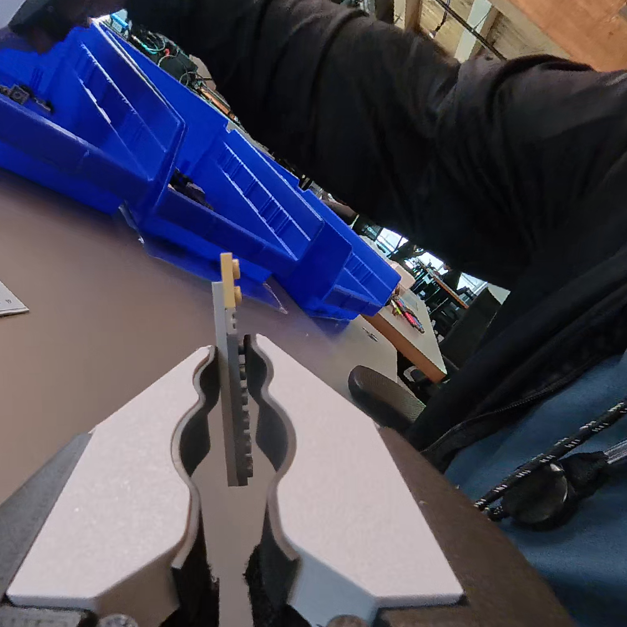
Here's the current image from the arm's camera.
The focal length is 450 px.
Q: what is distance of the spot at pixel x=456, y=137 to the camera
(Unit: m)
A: Approx. 0.415 metres
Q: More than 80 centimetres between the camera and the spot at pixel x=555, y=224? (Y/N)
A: N
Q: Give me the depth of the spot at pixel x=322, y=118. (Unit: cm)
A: Approx. 44.3 centimetres
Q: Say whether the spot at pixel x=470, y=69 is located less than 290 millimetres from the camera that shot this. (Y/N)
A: N
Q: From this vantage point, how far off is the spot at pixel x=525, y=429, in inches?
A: Approx. 12.0 inches
